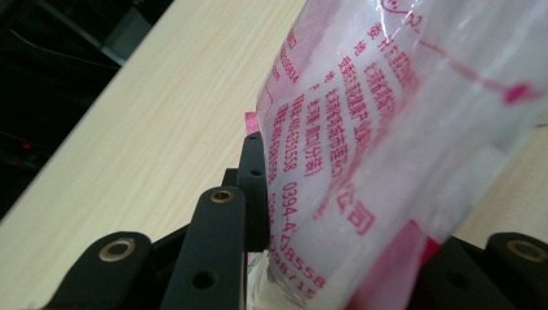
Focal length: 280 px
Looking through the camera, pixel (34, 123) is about 1.425 m away.
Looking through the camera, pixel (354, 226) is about 0.061 m away.
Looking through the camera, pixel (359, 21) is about 0.085 m away.
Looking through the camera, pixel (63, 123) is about 1.437 m away.
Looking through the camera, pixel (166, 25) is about 0.414 m away.
